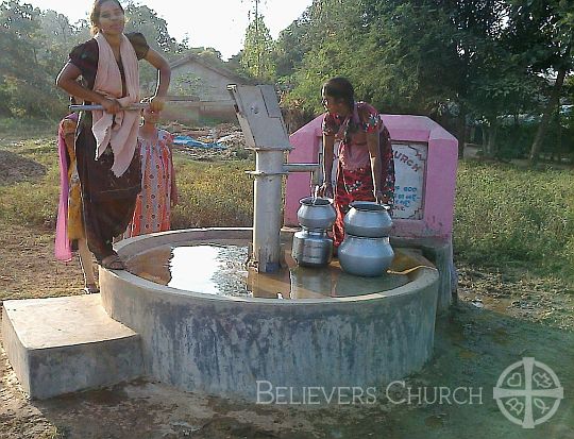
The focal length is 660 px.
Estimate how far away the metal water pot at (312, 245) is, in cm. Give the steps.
Edges: (291, 247), (332, 247)
True size ≈ 24.7 cm
Size in pixels = 332 − 291 = 41 px
Distance = focal length × true size / size in pixels = 660 × 24.7 / 41 = 397.6 cm
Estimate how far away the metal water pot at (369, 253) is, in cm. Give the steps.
Edges: (337, 255), (394, 255)
True size ≈ 32.6 cm
Size in pixels = 394 − 337 = 57 px
Distance = focal length × true size / size in pixels = 660 × 32.6 / 57 = 377.5 cm
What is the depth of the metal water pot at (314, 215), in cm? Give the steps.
Edges: (296, 213), (335, 213)
True size ≈ 23.0 cm
Size in pixels = 335 − 296 = 39 px
Distance = focal length × true size / size in pixels = 660 × 23.0 / 39 = 389.2 cm
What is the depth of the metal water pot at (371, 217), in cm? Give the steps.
Edges: (343, 219), (392, 219)
True size ≈ 27.3 cm
Size in pixels = 392 − 343 = 49 px
Distance = focal length × true size / size in pixels = 660 × 27.3 / 49 = 367.7 cm
